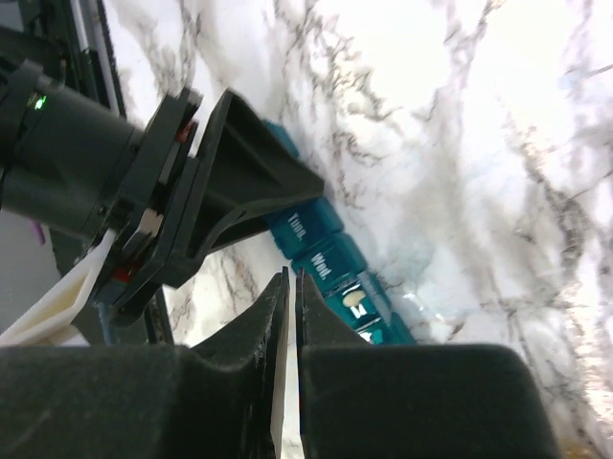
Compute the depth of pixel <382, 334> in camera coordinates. 8.4 inches
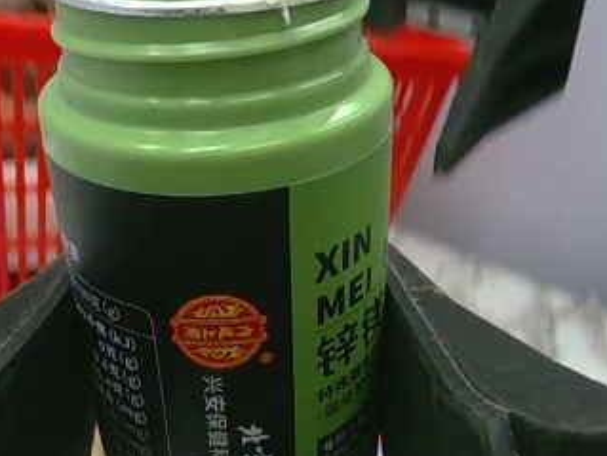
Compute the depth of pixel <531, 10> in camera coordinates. 9.9 inches
